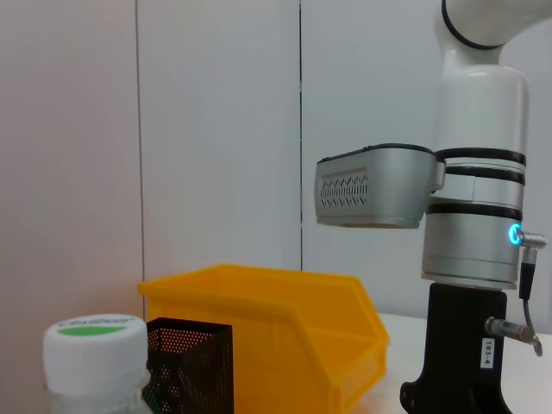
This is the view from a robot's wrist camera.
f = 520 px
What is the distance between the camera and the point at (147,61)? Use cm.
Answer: Approximately 59.0 centimetres.
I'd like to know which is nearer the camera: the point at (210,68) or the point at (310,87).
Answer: The point at (210,68).
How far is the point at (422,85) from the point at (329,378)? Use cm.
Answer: Approximately 55.6 centimetres.
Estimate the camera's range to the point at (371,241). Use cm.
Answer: Approximately 88.0 centimetres.
